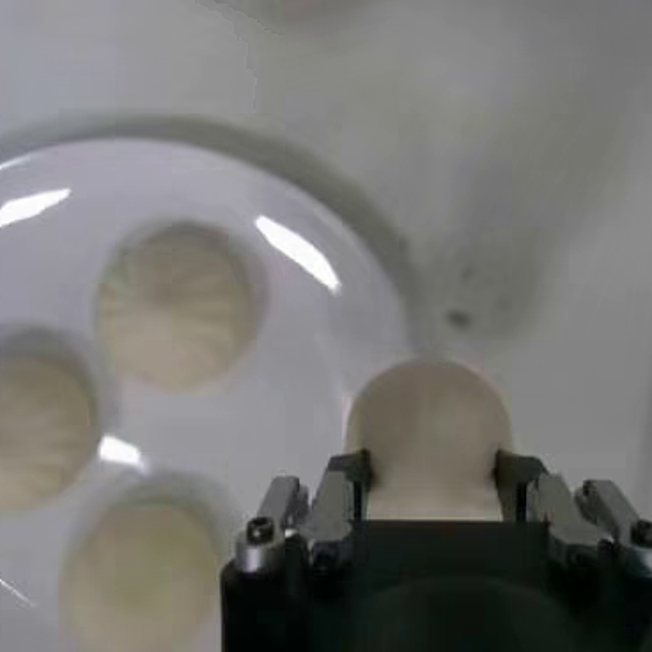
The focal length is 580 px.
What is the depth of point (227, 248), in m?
0.327
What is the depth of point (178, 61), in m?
0.329
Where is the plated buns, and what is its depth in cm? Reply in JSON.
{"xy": [178, 305], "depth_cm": 32.5}
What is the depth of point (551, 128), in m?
0.381
